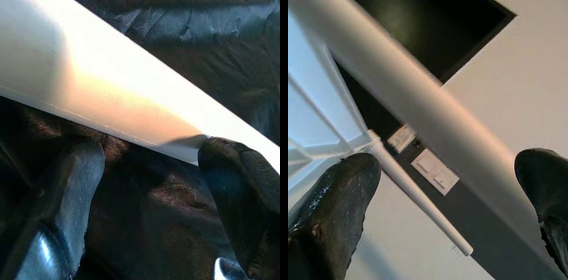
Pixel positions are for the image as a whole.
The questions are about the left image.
- Depth to the leg at column 117, row 87, please. Answer in centimeters. Round it. Format: JSON
- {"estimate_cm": 8}
- Which would the camera see as farther away: pixel column 139, row 243 or pixel column 90, row 150? Format: JSON
- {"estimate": "pixel column 139, row 243"}
- How far is pixel column 195, row 150 from me, looking through this camera (centimeters)? Round it. Format: JSON
- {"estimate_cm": 11}
- Pixel column 192, row 144 — depth (centimeters)? Round it. Format: JSON
- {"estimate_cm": 10}
- Estimate the real-world distance between the leg at column 117, row 87 and pixel column 53, row 78. Answer in centimeters. Round it. Format: JSON
- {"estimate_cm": 2}
- depth from camera for pixel column 119, row 34
Answer in centimeters. Round it. Format: JSON
- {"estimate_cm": 8}
- What's the distance from my viewpoint to pixel column 53, row 78 (centimeters)? Round it. Format: JSON
- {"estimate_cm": 7}
